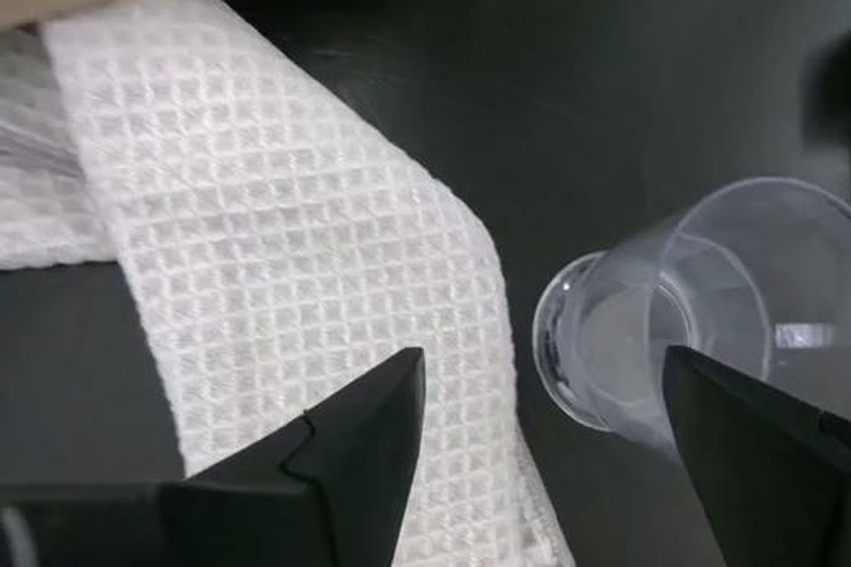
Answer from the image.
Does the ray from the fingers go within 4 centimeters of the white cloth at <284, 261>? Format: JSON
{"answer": false}
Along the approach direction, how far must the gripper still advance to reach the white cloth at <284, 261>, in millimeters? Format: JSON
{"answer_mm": 47}
